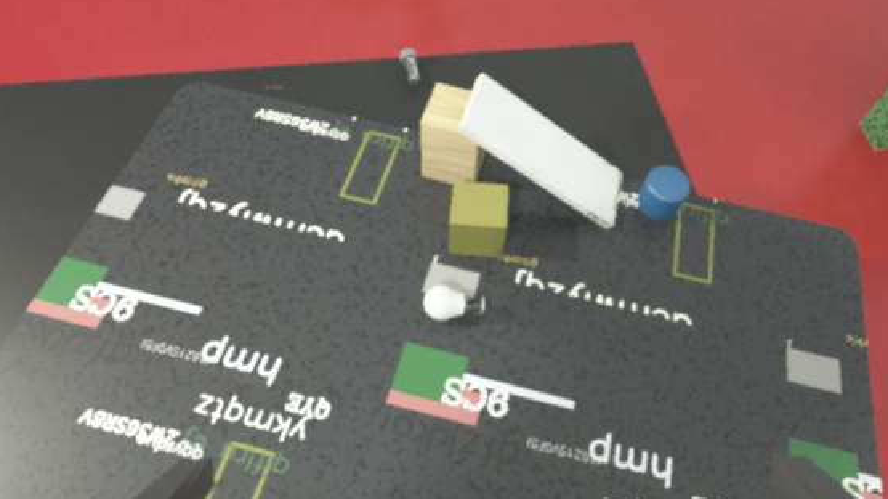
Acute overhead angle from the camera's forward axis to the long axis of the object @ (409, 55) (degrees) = 12°
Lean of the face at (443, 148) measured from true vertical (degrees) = 0°
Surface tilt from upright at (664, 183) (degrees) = 90°
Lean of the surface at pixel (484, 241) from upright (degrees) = 0°
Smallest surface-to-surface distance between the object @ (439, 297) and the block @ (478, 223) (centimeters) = 3.4 cm
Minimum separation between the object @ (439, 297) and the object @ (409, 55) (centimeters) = 20.7 cm
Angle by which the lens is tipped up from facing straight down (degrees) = 30°
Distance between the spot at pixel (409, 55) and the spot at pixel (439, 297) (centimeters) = 24.6 cm
